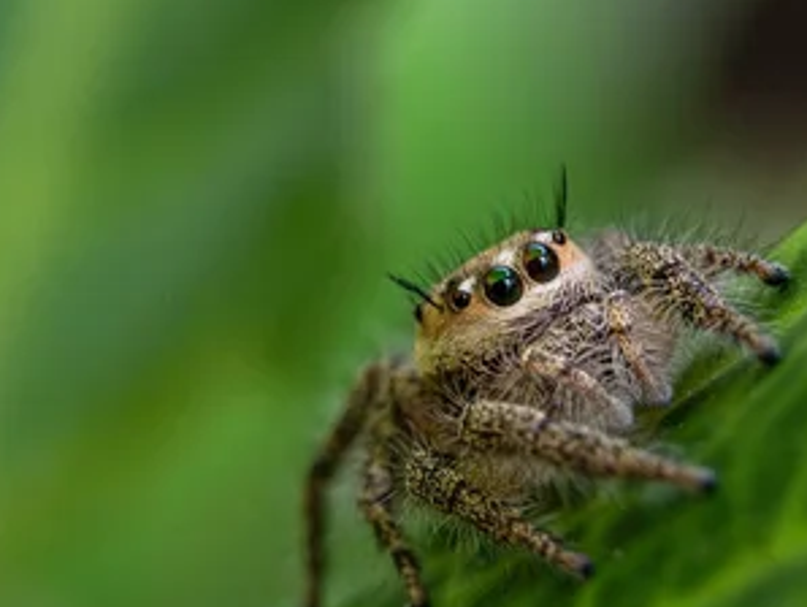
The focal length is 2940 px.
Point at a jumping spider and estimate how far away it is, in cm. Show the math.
Pixel: (526, 386)
Edge pixels: (310, 537), (737, 250)
Apparent size = sqrt((737 - 310)**2 + (537 - 250)**2) = 514 px
Actual size ~ 1.2 cm
Distance = focal length * actual size / apparent size = 2940 * 1.2 / 514 = 6.9 cm
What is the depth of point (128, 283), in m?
0.095
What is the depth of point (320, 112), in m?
0.094
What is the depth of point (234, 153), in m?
0.095
